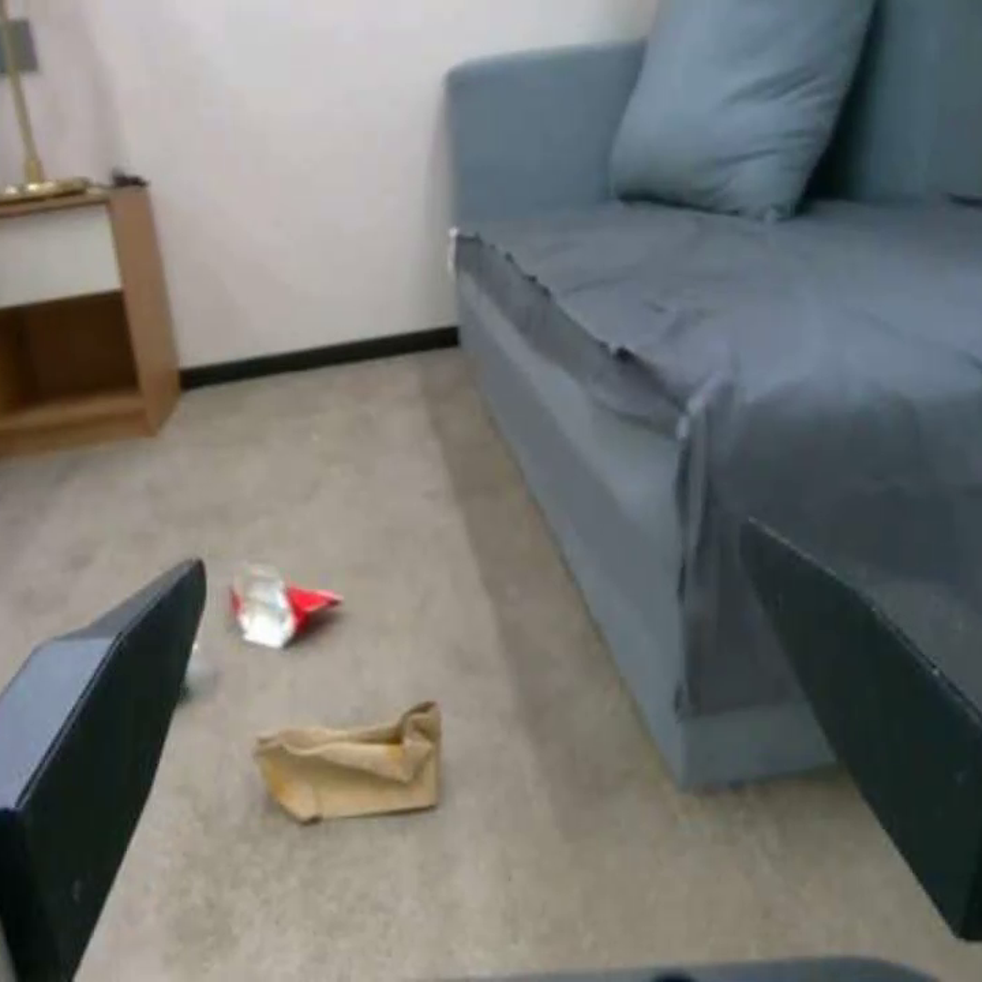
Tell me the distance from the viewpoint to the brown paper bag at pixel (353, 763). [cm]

64.3 cm

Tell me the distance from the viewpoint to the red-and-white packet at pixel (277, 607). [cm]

89.4 cm

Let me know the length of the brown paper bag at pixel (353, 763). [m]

0.174 m

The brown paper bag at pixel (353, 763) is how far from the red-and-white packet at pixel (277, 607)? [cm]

29.1 cm

